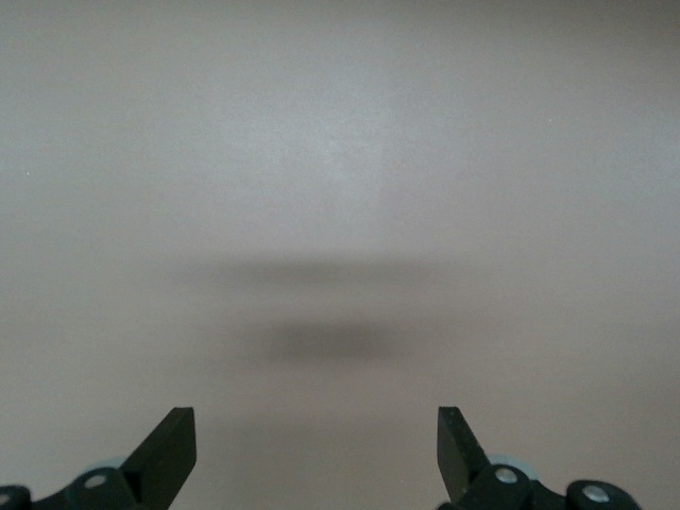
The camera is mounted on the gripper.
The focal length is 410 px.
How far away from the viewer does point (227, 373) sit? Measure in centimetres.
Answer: Somewhere near 48.2 cm.
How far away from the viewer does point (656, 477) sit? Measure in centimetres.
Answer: Somewhere near 52.2 cm.
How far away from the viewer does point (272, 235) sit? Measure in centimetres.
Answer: Somewhere near 46.4 cm.
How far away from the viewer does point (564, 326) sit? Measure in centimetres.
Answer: Somewhere near 49.1 cm.
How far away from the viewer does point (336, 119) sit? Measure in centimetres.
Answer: Somewhere near 44.9 cm.
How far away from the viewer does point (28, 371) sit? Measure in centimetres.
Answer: Somewhere near 47.3 cm.
